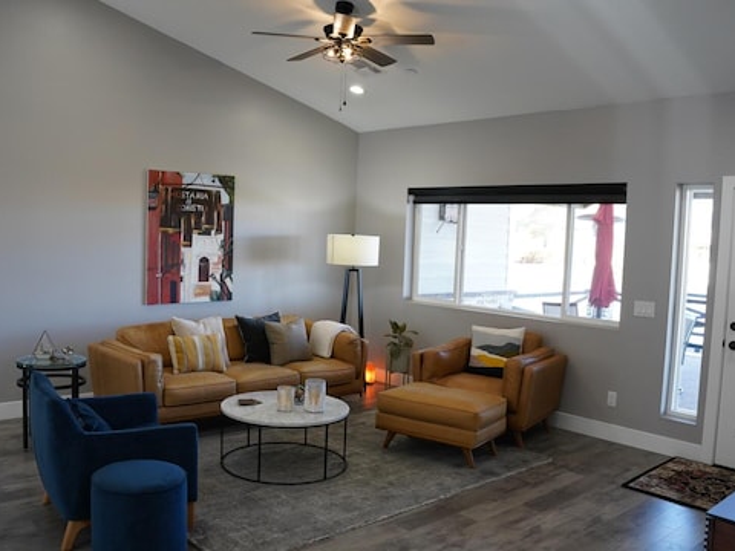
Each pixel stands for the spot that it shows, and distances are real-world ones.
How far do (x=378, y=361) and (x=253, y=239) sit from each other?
1926 mm

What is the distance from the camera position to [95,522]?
9.90ft

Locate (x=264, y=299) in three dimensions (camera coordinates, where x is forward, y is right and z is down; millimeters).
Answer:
(6885, -1073, 245)

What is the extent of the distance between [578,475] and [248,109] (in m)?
4.42

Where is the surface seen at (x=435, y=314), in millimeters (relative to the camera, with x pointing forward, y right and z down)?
(6814, 686, 395)

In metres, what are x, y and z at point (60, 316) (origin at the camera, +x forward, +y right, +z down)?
(5.52, -2.59, 0.34)

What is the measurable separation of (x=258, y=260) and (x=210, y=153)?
1.18 m

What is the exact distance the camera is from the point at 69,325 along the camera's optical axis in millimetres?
5585

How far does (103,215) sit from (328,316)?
276 centimetres

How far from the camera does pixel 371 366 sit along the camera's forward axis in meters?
7.27

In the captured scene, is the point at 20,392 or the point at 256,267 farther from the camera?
the point at 256,267

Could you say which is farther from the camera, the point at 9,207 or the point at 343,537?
the point at 9,207

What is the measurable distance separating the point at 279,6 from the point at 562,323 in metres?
3.48

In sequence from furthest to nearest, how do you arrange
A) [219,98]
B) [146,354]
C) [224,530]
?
1. [219,98]
2. [146,354]
3. [224,530]

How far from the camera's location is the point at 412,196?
278 inches

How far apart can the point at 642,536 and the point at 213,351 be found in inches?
134

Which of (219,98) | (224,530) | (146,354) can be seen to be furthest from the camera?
(219,98)

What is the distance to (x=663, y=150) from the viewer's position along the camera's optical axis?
5222 millimetres

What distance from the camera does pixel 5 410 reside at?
17.4 ft

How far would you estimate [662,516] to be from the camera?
4097mm

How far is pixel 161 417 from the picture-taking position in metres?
4.92

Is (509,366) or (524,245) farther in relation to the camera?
(524,245)

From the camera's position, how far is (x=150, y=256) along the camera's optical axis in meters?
5.98
